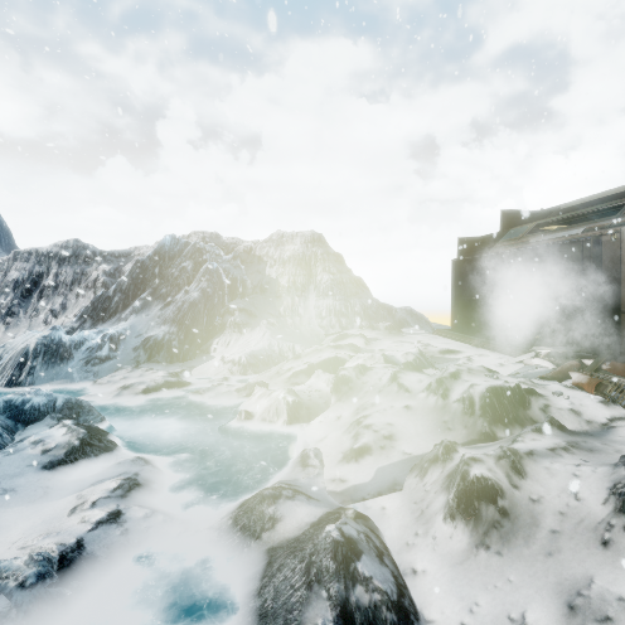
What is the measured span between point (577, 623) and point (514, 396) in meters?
3.53

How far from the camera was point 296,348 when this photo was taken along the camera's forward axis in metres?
14.3

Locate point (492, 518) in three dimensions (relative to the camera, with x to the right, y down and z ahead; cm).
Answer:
(170, 192, 377)

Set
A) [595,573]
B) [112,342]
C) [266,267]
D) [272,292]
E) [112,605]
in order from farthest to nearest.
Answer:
[266,267]
[272,292]
[112,342]
[112,605]
[595,573]

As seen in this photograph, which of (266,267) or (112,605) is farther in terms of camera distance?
(266,267)

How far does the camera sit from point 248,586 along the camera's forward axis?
3921 millimetres

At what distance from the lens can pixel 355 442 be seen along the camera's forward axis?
243 inches

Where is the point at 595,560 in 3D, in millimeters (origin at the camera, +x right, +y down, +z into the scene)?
(2194, 1909, 3056)

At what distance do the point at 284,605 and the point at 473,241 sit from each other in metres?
14.6

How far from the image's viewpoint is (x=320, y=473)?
590 centimetres

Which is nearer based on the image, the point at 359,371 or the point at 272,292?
the point at 359,371

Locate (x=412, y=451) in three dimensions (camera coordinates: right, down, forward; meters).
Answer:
(1.44, 1.96, 5.74)

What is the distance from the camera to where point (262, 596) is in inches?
141

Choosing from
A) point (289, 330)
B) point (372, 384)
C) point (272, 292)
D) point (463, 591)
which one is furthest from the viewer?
point (272, 292)

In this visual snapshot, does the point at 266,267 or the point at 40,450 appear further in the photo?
the point at 266,267

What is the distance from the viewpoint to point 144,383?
11128 millimetres

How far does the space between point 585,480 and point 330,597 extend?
8.32 feet

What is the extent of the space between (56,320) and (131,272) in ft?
14.0

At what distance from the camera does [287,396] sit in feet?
27.7

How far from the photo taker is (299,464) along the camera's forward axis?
6.26 metres

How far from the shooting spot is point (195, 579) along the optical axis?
14.1 feet

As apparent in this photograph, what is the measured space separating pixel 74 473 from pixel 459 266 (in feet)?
42.2

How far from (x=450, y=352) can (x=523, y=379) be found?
4365mm
